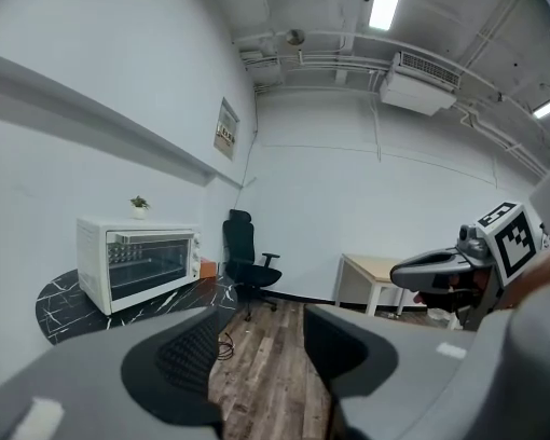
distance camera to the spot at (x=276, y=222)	84.4 in.
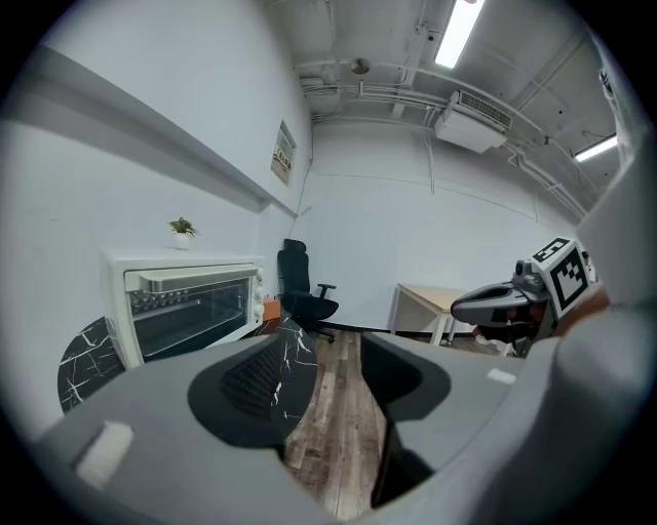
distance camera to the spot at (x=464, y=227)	68.6 in.
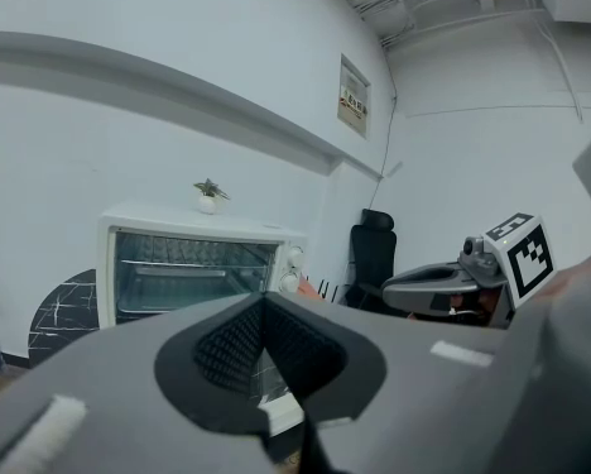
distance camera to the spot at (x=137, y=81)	16.8 in.
